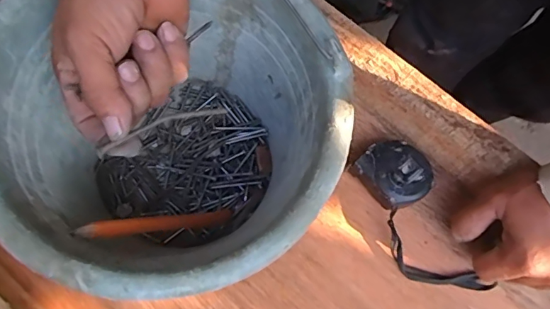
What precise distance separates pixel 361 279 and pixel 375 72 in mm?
193

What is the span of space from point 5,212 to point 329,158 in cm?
19.0

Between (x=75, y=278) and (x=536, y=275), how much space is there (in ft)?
1.10

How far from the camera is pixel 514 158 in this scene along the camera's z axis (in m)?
0.39

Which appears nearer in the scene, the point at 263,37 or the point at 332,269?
the point at 263,37

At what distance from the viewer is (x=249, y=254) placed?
25.7 cm

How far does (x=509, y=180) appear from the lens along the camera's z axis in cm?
37.7

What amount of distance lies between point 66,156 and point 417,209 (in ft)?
1.05

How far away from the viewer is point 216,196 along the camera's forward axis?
1.352 feet

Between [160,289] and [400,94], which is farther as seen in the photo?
[400,94]

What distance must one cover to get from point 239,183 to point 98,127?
0.495 ft

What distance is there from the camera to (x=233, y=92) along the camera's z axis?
17.65 inches

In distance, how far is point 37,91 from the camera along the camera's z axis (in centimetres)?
33.0

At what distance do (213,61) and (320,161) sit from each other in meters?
0.19

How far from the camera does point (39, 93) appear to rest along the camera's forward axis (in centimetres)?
33.0

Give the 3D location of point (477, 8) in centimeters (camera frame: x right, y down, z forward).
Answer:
(24.5, -17.7, 53.9)

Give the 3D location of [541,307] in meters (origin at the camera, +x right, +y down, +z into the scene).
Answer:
(0.245, 0.141, 0.410)

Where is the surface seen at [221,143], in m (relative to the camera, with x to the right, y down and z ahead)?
(-0.050, -0.010, 0.417)

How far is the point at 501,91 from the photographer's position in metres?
0.78

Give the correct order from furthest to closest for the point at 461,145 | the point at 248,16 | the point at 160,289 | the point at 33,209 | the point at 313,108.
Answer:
the point at 461,145 → the point at 248,16 → the point at 313,108 → the point at 33,209 → the point at 160,289

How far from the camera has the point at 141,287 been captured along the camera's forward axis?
0.24 meters

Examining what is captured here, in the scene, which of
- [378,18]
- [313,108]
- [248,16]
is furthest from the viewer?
[378,18]

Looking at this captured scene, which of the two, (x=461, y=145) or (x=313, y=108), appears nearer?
(x=313, y=108)
